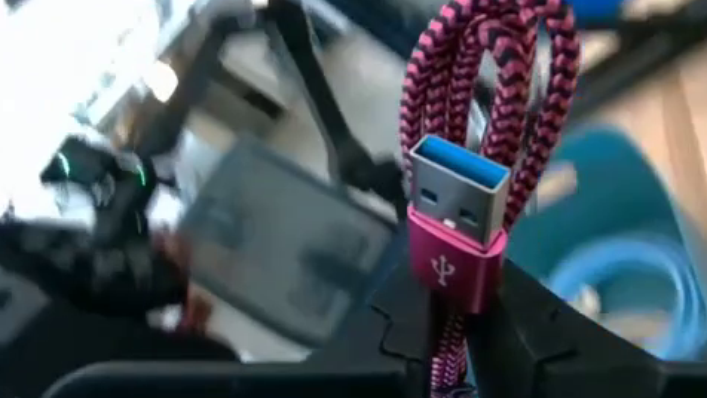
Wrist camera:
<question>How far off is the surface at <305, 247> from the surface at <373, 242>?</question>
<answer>8.3 inches</answer>
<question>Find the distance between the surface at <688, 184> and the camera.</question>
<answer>14.7 inches</answer>
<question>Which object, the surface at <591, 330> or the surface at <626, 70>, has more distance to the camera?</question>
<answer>the surface at <626, 70></answer>
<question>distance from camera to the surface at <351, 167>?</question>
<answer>29.1 inches</answer>
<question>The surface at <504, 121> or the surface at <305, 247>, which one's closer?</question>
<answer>the surface at <504, 121></answer>
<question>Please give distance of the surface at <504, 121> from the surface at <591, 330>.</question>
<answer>1.3 inches</answer>
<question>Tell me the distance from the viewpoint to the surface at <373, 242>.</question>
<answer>59.9 inches</answer>
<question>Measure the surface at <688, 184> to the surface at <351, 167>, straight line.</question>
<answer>18.2 inches</answer>
